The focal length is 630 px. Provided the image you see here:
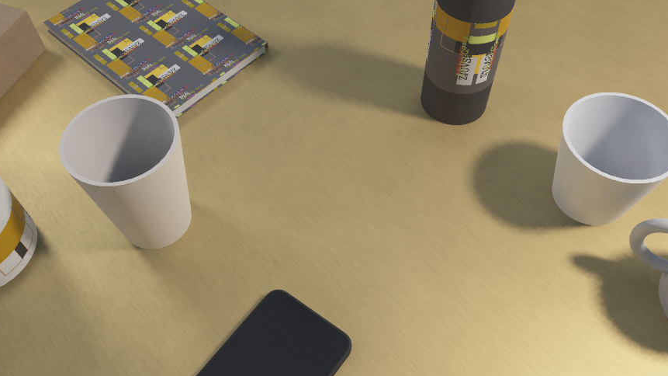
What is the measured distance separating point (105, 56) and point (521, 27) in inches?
16.05

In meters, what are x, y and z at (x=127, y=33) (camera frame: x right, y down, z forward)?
(-0.201, -0.150, 0.613)

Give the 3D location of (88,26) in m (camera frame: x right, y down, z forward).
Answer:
(-0.243, -0.160, 0.620)

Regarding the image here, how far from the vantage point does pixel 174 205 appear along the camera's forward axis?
0.456m

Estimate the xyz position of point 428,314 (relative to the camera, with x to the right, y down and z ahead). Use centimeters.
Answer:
(6.9, 9.2, 45.6)

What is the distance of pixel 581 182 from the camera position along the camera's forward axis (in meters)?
0.455

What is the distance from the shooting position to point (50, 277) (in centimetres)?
47.6

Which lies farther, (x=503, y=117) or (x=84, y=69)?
(x=84, y=69)

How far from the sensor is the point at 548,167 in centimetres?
53.0

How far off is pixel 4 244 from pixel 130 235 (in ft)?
0.281

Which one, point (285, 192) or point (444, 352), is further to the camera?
point (285, 192)

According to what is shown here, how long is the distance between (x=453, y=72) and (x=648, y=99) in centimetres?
20.3

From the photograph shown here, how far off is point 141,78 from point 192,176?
119 millimetres

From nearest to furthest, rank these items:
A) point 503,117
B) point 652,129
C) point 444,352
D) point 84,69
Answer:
point 444,352 → point 652,129 → point 503,117 → point 84,69

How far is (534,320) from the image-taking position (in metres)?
0.452

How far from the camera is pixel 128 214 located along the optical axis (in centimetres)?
43.5

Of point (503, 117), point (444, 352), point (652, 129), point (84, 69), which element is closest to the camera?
point (444, 352)

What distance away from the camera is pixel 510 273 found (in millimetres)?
474

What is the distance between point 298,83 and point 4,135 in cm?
26.6

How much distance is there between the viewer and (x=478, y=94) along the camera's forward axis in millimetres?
529

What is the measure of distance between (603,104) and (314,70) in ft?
0.849

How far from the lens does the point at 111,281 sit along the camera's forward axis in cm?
47.4
